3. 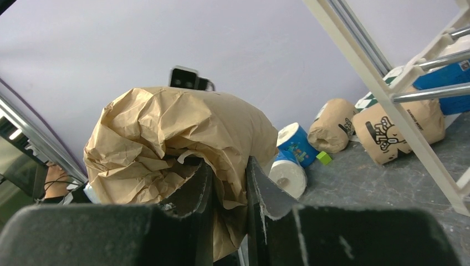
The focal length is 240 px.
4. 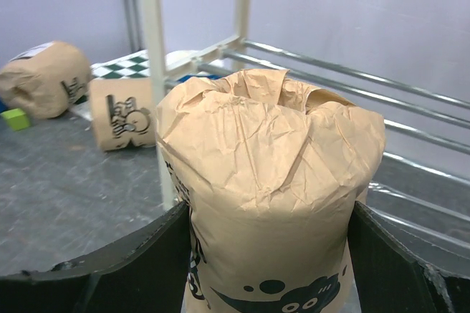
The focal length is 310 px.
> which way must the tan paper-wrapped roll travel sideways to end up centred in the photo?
right
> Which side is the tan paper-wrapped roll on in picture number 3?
right
